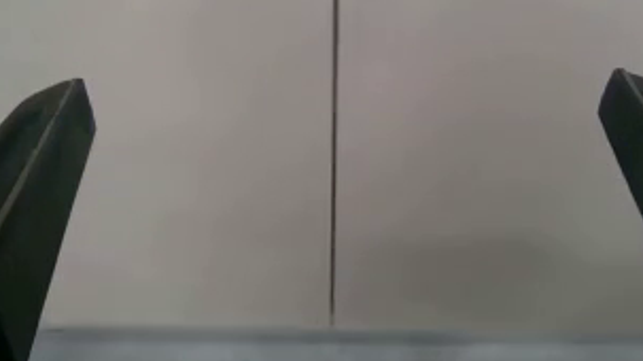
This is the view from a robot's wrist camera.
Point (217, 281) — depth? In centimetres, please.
Roughly 64.1cm.

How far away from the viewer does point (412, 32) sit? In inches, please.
I'd say 17.0in.

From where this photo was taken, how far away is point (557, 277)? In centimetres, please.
The depth is 64.4cm.

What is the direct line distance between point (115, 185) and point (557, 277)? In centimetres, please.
Around 40.1cm.

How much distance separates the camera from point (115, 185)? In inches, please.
Point (115, 185) sits about 21.2in away.

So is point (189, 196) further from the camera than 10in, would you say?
Yep.

